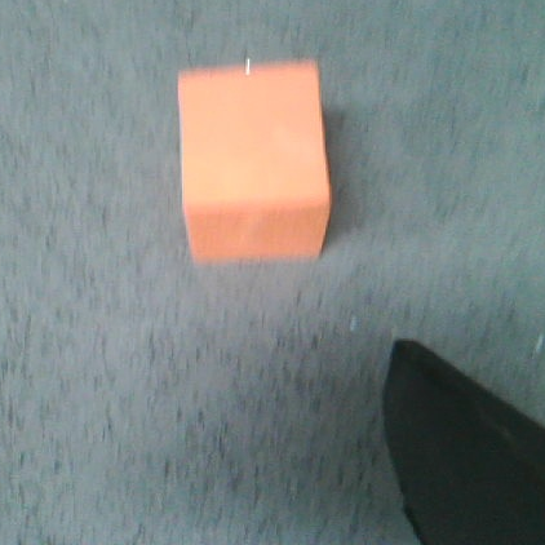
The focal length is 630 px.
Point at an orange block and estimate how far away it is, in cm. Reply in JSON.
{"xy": [253, 154], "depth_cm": 25.8}
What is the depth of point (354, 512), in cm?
25.3
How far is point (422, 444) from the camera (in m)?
0.100
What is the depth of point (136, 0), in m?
0.379
